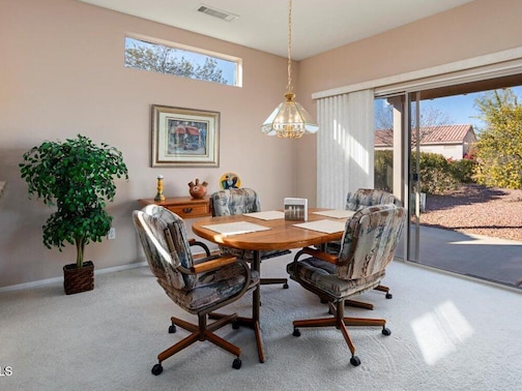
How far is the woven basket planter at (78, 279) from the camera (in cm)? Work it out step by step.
Edge pixels: (74, 263), (74, 294)
Physical span ≈ 29.4 cm
Apparent span = 294 - 263 = 31 px
Focal length ≈ 320 px
Distance from the camera = focal length · physical span / apparent span = 320 · 29.4 / 31 = 303.5 cm
